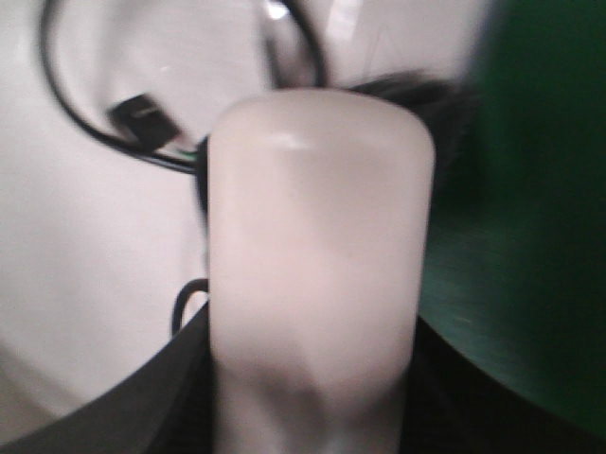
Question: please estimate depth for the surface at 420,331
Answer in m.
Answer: 0.104 metres.

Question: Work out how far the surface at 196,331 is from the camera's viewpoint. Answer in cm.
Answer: 10.1 centimetres.

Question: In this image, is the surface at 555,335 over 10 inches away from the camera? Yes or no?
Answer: No.

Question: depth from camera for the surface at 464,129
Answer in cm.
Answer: 16.6 centimetres.

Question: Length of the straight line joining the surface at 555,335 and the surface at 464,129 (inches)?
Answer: 3.5 inches.

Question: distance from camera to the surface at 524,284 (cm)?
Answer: 18.0 centimetres.

